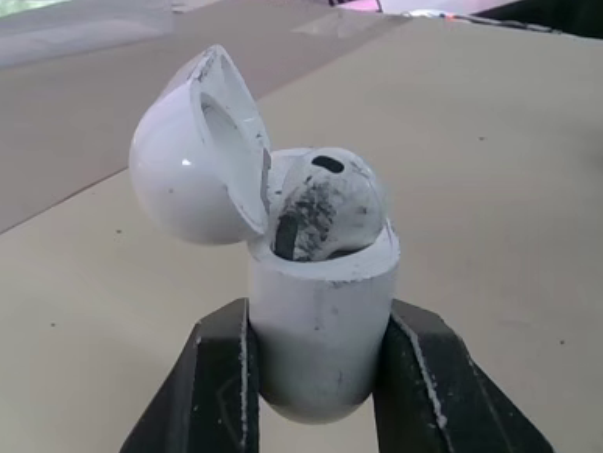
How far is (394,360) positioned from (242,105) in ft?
0.139

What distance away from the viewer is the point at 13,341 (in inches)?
8.15

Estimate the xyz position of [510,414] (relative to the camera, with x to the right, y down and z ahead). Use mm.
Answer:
(24, 21, 69)

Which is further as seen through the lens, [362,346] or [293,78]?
[293,78]

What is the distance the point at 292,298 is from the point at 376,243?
13 millimetres

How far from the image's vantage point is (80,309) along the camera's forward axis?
224 millimetres

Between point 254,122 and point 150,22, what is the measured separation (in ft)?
1.671

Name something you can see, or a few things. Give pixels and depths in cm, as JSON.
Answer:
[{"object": "lid", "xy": [189, 154], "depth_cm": 6.8}, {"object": "earbud case", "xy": [323, 329], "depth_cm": 7.6}]

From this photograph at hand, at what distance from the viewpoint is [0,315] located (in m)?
0.219

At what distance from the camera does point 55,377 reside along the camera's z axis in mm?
192

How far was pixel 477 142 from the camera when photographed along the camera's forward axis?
364mm

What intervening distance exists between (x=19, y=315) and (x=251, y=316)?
6.68 inches

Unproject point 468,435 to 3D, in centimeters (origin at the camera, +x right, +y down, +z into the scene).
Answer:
(1.8, 2.2, 6.4)

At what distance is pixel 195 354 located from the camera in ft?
0.247

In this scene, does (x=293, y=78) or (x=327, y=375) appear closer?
(x=327, y=375)

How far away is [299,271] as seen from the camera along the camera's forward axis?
74 mm

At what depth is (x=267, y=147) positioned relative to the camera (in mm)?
93

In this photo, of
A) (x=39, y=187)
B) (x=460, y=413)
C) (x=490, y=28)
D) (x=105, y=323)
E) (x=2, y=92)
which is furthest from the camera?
(x=490, y=28)
